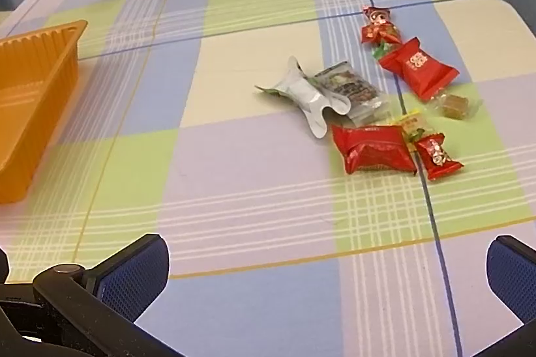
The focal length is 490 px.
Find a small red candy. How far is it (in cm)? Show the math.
Pixel: (439, 157)
Edge pixels: (423, 135), (447, 176)
Size in the image = √((447 − 423)² + (176 − 135)²) = 48 px
Real size ≈ 3.9 cm
Depth = focal length × real size ÷ size in the image = 490 × 3.9 ÷ 48 = 39.8 cm
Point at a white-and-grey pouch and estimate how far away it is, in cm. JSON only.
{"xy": [323, 96], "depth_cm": 44.7}
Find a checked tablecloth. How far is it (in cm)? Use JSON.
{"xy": [252, 193], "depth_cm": 39.9}
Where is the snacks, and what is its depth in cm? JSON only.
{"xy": [375, 96], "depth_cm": 44.8}
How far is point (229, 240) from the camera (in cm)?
36.4
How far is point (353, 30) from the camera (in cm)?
57.6
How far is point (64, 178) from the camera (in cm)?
43.4
